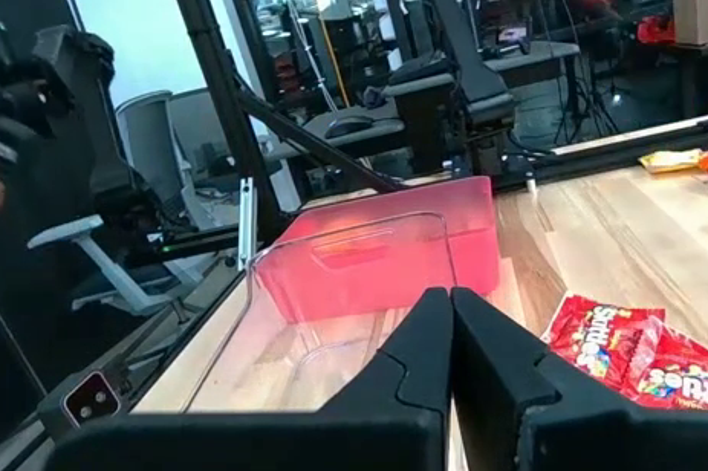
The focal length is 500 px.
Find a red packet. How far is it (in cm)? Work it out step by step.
Pixel: (597, 332)
Edges: (561, 305), (636, 348)
Span in the image = √((636 − 561)² + (348 − 305)²) = 86 px
Real span ≈ 6.3 cm
Depth = focal length × real span / span in the image = 500 × 6.3 / 86 = 36.6 cm
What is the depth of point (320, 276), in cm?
46.0
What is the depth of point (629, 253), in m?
0.49
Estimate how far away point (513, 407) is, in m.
0.06
